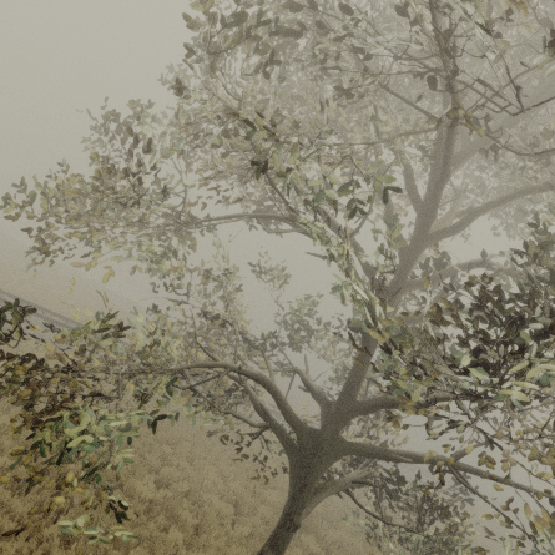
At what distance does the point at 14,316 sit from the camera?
224 inches

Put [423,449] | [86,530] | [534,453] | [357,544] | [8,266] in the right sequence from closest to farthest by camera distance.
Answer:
[534,453] → [86,530] → [357,544] → [8,266] → [423,449]

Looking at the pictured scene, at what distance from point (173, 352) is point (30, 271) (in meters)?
27.1

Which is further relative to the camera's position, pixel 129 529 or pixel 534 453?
pixel 129 529

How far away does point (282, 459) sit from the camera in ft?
60.9

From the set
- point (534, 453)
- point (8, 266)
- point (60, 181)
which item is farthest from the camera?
point (8, 266)

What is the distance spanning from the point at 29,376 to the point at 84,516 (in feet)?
7.21

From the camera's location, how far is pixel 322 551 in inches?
513

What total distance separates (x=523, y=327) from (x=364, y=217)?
157 inches

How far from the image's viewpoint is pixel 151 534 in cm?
930

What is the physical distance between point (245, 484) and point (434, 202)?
1147cm

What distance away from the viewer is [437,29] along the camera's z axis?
13.0ft

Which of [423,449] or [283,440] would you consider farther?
[423,449]

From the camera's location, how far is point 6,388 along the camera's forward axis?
241 inches

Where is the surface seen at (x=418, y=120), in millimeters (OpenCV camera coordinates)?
(3480, -3903, 9415)

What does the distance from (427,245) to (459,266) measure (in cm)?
97

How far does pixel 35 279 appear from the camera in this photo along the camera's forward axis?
27254mm

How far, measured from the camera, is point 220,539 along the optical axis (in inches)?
388

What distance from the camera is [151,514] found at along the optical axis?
10.2 m

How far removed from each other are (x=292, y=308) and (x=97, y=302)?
2656 cm

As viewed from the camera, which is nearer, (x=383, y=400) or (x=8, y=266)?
(x=383, y=400)

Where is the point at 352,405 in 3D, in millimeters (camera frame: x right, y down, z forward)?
(1523, 2527, 8371)

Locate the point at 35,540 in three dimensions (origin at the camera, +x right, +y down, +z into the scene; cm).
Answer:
(-410, 440, 735)
